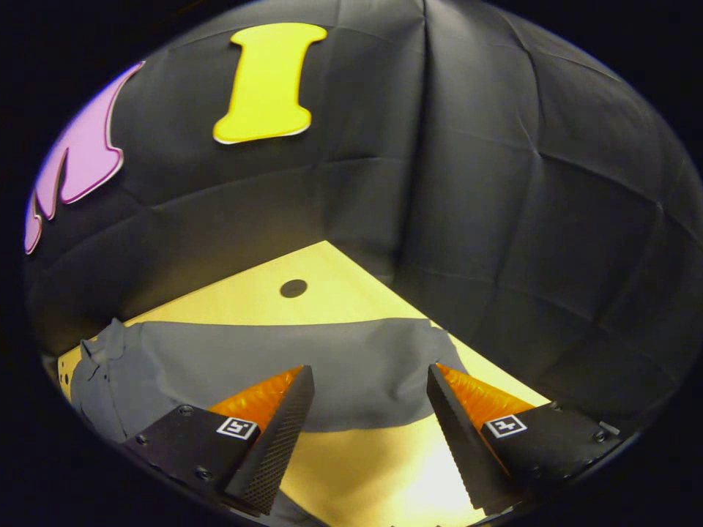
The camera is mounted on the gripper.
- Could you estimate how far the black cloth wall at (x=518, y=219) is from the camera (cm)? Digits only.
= 41.3
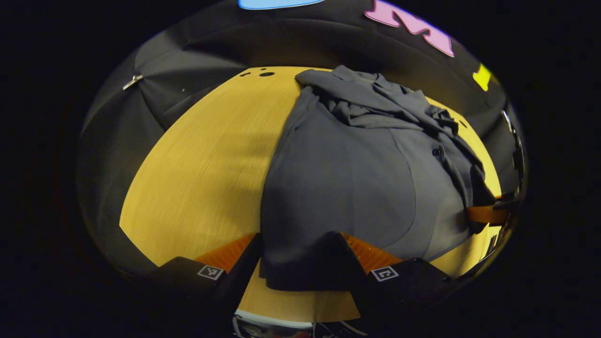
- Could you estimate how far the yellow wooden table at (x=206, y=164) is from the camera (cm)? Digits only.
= 19.1
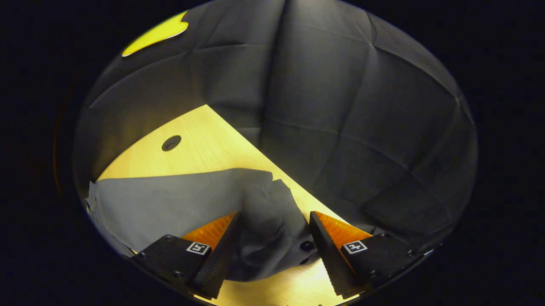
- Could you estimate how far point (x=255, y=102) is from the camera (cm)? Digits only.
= 47.0
